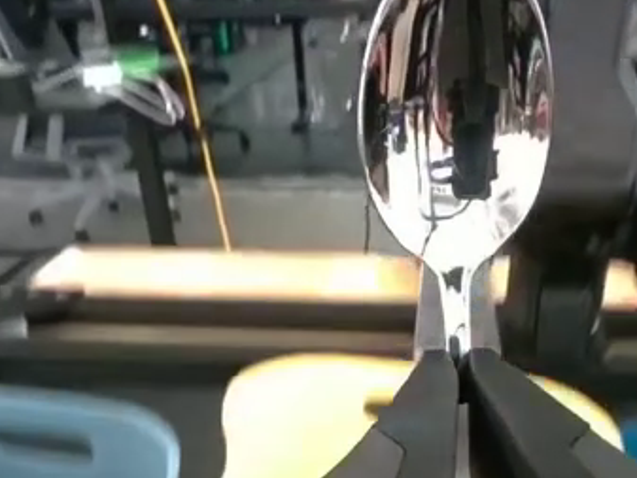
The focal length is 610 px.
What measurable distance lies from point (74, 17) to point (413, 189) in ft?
11.371

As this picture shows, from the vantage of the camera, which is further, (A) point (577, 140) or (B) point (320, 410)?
(A) point (577, 140)

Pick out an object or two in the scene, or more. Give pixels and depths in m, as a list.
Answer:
- yellow tray (290, 418): 0.244 m
- silver spoon (454, 95): 0.103 m

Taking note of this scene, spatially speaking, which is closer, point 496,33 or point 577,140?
point 496,33

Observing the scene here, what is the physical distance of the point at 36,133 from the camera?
2558 mm

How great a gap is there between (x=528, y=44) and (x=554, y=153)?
196 mm

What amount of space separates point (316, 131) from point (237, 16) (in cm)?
68.3

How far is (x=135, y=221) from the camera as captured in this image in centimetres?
273.4

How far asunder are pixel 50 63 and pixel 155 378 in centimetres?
185.4

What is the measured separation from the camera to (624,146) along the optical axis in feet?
0.882

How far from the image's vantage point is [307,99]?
10.843ft

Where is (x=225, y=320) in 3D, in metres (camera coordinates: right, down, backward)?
(-0.060, 0.055, -0.420)

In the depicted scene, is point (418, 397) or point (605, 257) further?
point (605, 257)

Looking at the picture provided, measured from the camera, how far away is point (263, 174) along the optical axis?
3.232 metres

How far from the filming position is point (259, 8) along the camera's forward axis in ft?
10.185

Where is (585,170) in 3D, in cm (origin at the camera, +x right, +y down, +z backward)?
(12.5, -3.2, -27.5)

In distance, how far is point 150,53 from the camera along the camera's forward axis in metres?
2.099

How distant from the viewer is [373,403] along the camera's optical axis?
246mm
